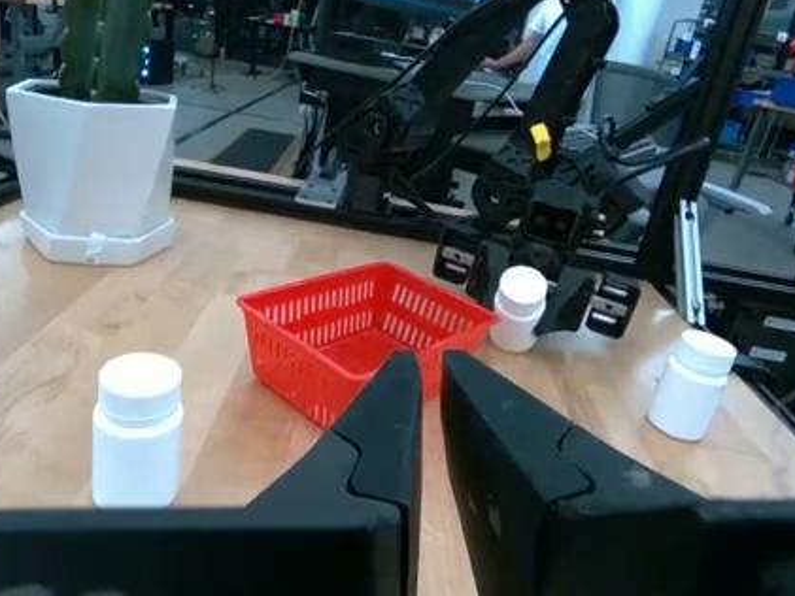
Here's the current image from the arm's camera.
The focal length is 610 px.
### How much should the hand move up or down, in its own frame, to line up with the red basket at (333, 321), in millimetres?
down by 146 mm

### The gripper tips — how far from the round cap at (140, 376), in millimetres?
207 mm

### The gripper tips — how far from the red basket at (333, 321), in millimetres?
361 mm

